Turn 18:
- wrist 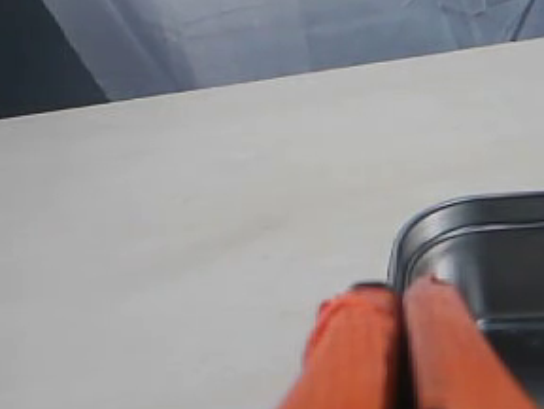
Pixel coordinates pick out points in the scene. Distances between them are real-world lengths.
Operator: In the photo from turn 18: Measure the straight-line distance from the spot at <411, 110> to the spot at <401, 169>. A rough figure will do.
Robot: 77mm
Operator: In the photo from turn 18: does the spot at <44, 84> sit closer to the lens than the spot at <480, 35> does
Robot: Nope
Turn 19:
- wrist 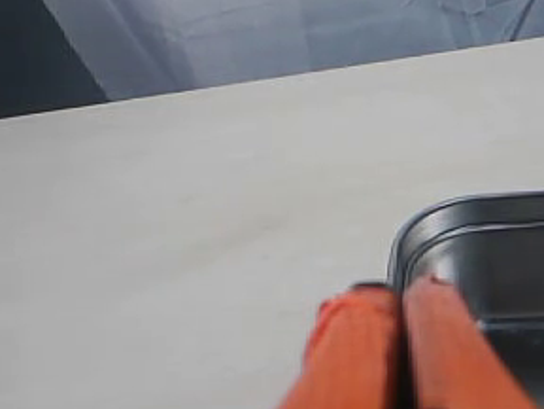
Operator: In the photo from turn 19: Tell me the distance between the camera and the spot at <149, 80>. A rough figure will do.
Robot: 840mm
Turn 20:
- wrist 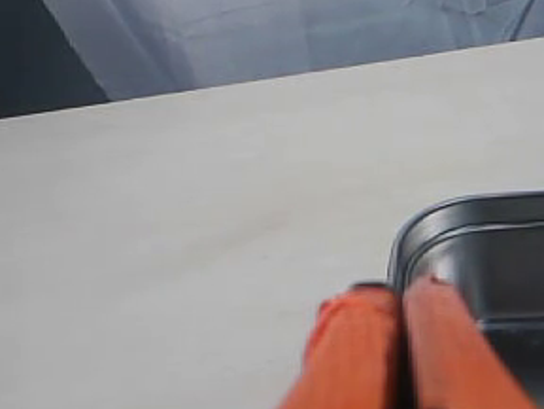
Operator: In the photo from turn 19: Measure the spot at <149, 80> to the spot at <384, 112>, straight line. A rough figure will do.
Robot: 286mm
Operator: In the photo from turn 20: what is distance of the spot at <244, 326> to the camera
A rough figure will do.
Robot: 463mm
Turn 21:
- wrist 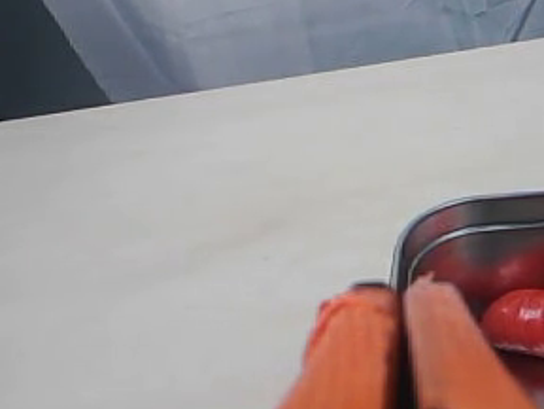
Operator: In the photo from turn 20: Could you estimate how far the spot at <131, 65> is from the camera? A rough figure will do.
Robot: 836mm
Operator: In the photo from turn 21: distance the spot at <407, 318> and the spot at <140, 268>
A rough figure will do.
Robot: 428mm
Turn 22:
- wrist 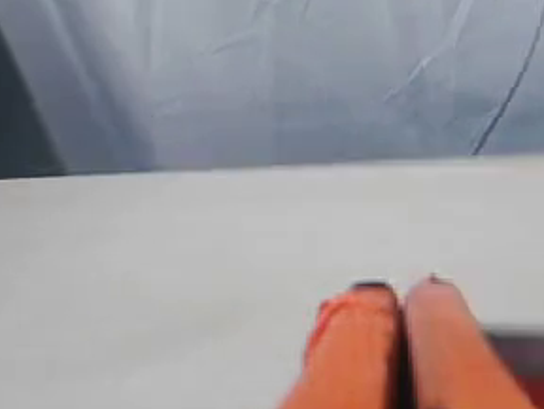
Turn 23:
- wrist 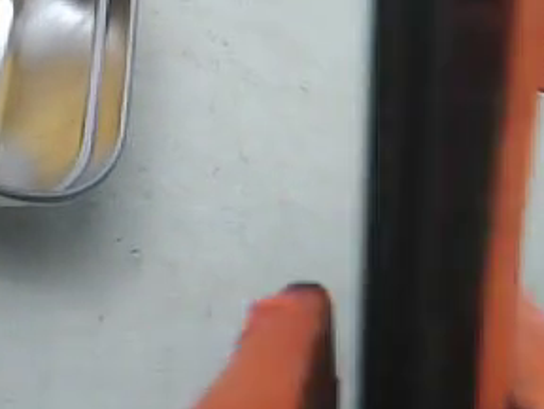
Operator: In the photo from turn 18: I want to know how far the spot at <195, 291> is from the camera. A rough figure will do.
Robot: 496mm
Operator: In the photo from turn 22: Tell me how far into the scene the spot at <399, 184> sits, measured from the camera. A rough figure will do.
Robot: 690mm
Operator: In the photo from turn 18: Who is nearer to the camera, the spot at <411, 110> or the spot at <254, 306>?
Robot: The spot at <254, 306>
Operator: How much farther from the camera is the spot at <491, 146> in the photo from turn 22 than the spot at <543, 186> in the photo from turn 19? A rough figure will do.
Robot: 298mm
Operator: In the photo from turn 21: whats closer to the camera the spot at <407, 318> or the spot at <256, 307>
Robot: The spot at <407, 318>
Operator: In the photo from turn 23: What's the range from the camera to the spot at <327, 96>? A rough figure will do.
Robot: 529mm
